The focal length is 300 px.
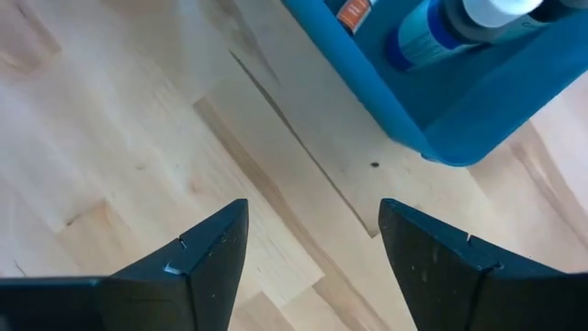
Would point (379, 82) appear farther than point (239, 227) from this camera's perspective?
Yes

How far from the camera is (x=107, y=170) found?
20.4cm

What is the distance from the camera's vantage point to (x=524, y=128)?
0.725 feet

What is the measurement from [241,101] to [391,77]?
4.24 inches

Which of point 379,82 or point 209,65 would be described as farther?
point 209,65

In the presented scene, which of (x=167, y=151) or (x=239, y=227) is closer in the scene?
(x=239, y=227)

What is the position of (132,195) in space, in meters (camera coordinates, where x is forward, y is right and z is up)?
(0.206, -0.112, -0.021)

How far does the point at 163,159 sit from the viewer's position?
0.675ft

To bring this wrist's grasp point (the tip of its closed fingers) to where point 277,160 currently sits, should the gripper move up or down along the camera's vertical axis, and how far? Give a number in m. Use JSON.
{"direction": "up", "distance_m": 0.022}

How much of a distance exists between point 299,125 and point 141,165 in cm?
11.3

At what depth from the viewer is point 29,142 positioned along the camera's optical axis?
19.9 cm

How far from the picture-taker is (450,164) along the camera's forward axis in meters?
0.150

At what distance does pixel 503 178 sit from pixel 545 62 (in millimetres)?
85

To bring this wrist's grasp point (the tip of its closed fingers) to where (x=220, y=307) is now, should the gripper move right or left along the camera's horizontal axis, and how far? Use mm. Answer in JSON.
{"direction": "left", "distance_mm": 29}

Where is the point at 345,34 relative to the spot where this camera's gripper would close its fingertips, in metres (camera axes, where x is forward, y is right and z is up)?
(0.030, 0.014, 0.080)

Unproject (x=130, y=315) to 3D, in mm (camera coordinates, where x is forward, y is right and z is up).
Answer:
(40, -22, -20)

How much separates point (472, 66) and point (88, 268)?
0.310 metres

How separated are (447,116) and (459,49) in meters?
0.071

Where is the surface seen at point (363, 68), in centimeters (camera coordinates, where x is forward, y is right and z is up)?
(15.2, 3.6, 5.0)

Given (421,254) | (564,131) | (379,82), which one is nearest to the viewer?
(421,254)

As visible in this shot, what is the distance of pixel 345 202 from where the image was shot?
8.54 inches

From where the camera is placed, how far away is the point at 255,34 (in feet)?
0.663

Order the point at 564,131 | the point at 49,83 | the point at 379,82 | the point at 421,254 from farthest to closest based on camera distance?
the point at 564,131 > the point at 49,83 > the point at 379,82 > the point at 421,254

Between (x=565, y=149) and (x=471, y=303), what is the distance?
239 millimetres

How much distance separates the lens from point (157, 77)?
200mm

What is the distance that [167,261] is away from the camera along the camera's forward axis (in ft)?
0.206

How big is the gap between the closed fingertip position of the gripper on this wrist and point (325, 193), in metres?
0.107
